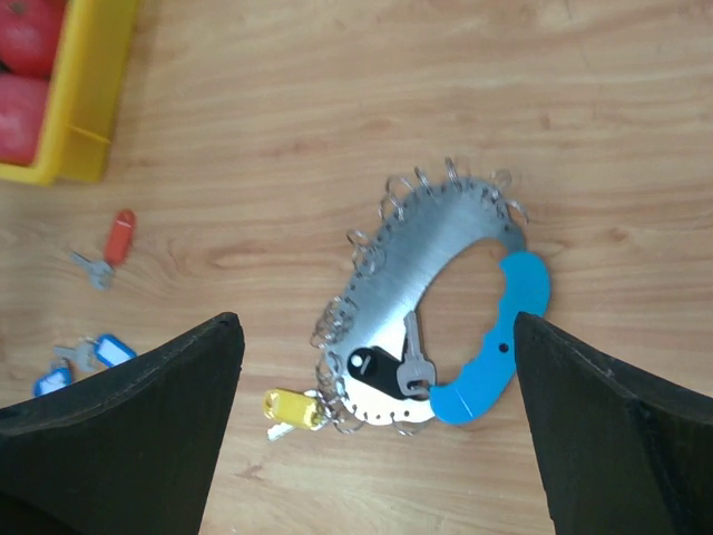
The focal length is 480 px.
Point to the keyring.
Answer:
(412,263)

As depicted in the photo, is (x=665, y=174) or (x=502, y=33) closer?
(x=665, y=174)

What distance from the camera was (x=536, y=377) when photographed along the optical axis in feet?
0.402

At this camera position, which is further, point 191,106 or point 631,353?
point 191,106

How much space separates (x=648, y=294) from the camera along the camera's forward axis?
268mm

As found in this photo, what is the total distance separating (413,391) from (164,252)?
232 millimetres

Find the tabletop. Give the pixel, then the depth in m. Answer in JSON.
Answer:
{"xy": [634, 112], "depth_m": 0.279}

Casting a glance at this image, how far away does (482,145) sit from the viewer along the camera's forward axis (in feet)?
1.020

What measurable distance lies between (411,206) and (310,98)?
0.390 ft

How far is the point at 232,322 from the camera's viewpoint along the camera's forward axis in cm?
14.0

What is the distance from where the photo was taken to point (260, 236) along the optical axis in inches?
14.36

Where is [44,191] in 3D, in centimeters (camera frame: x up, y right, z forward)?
(7.1, -28.9, 45.2)

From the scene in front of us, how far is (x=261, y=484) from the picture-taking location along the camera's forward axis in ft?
1.136

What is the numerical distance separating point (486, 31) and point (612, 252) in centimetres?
16.8

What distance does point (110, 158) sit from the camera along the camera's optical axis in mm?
426

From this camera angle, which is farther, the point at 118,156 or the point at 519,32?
the point at 118,156

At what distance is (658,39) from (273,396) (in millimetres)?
341

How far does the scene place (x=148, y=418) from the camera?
0.300 ft

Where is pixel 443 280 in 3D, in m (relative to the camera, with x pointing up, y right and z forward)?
(-0.008, 0.058, 0.312)
